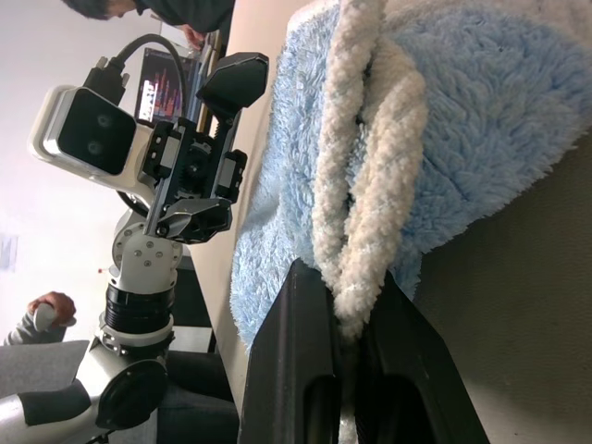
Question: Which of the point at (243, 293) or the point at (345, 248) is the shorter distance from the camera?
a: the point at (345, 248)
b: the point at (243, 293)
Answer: a: the point at (345, 248)

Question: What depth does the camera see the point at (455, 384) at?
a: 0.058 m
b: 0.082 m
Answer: a: 0.058 m

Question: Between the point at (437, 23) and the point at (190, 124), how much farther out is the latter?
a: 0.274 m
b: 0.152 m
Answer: b: 0.152 m

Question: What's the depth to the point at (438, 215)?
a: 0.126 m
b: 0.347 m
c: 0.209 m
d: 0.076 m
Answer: d: 0.076 m

